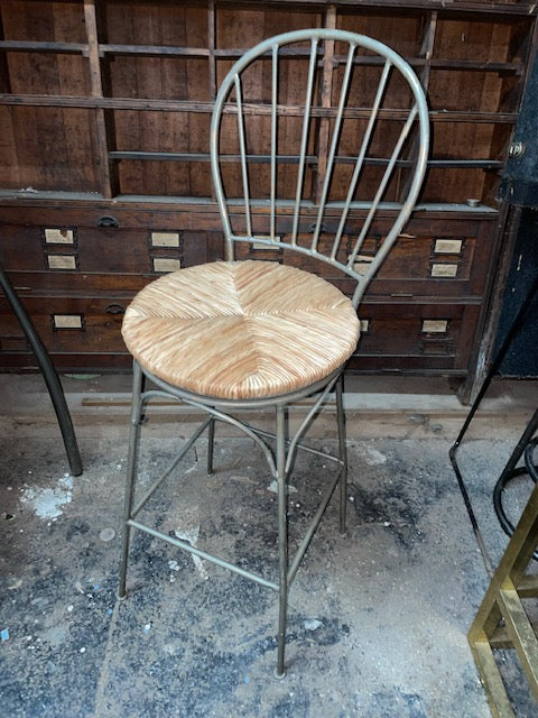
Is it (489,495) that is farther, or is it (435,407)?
(435,407)

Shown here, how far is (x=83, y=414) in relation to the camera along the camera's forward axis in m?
1.84

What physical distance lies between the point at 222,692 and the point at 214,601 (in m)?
0.21

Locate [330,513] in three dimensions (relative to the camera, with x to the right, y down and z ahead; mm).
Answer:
(174, 438, 1525)

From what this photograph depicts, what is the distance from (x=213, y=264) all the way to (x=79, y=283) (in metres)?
0.70

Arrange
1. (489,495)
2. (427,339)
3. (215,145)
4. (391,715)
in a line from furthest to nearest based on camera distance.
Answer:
(427,339), (489,495), (215,145), (391,715)

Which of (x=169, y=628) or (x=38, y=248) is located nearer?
(x=169, y=628)

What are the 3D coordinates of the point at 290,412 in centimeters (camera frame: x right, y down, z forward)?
(8, 19, 190)

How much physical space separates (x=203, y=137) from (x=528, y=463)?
1.44 m

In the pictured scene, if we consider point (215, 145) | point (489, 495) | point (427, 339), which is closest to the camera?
point (215, 145)

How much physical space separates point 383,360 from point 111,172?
3.67 feet

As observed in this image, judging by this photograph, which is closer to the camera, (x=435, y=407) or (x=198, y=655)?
(x=198, y=655)

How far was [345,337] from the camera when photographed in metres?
1.03

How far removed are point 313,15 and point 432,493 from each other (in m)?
1.54

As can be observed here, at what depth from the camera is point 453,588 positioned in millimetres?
1317

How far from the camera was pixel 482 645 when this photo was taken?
1161mm

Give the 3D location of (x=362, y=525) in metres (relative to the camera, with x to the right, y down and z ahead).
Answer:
(0.26, 0.46, 1.48)

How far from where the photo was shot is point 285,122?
1850 mm

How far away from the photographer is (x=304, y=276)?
125 cm

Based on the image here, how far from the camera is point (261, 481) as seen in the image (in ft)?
5.33

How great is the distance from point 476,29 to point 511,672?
1.83 meters

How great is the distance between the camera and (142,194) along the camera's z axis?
1.89 meters

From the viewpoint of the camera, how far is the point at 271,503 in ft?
5.08
